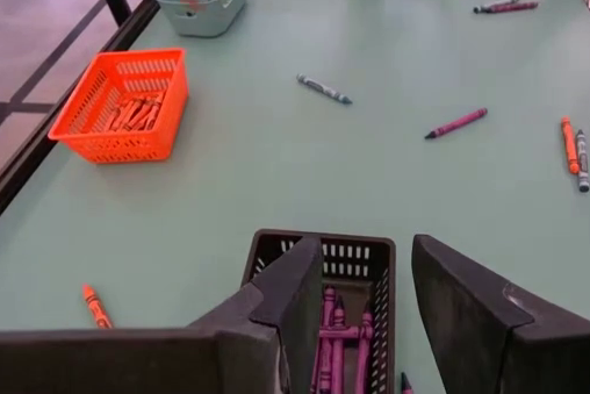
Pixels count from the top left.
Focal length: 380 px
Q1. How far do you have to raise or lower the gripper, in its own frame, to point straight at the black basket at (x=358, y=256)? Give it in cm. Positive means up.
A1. -10.5

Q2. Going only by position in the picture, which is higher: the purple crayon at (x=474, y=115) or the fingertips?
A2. the purple crayon at (x=474, y=115)

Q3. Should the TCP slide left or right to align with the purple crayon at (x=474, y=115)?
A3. right

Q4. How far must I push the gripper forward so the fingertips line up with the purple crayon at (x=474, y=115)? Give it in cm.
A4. 38.4

